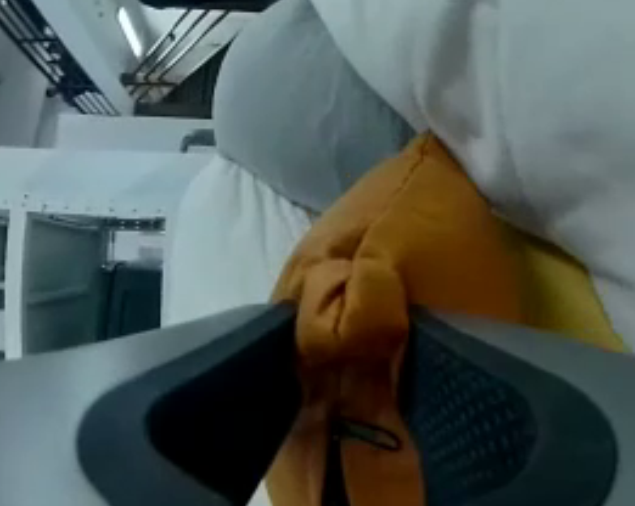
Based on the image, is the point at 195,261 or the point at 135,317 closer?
the point at 195,261

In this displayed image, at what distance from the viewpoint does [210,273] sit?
528 mm

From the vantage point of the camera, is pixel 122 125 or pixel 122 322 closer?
pixel 122 322

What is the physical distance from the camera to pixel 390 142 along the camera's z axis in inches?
12.20

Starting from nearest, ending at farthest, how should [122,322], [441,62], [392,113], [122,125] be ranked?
[441,62] → [392,113] → [122,322] → [122,125]

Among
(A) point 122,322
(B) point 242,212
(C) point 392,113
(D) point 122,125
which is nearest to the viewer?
(C) point 392,113

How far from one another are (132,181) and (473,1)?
4.589ft

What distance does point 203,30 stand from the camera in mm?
4099

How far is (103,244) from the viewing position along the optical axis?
1.446 m

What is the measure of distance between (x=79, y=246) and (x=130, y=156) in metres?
0.375

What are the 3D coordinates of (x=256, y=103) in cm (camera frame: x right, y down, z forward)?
(-7.0, -16.0, 37.8)

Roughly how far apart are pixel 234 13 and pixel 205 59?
1.187m

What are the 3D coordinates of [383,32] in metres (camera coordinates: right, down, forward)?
(0.038, -0.126, 0.183)

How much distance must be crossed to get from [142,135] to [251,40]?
3.349 m

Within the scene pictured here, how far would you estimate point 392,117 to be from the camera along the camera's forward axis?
0.297 meters

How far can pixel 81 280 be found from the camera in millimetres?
1247

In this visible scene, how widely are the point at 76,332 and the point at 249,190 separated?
1.101 metres

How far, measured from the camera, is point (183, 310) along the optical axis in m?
0.583

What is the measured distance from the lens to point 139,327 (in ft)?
3.171

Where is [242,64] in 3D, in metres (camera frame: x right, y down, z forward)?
(-0.087, -0.201, 0.362)

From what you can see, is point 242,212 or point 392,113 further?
point 242,212

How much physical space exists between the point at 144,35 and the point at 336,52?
6825 millimetres

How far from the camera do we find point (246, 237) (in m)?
0.482
